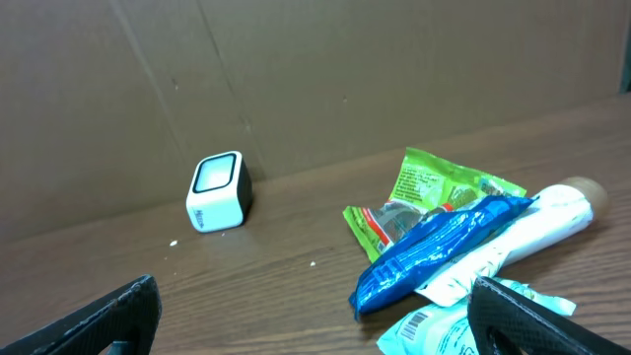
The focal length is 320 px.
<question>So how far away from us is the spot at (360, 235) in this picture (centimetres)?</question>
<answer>38.8cm.</answer>
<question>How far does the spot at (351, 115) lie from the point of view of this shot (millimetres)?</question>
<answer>594mm.</answer>
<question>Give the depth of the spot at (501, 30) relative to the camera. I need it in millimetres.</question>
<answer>515mm.</answer>
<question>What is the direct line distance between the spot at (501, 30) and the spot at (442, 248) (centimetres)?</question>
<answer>42.7cm.</answer>
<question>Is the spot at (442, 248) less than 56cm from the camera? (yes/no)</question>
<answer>Yes.</answer>
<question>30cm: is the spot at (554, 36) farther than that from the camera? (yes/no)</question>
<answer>Yes.</answer>
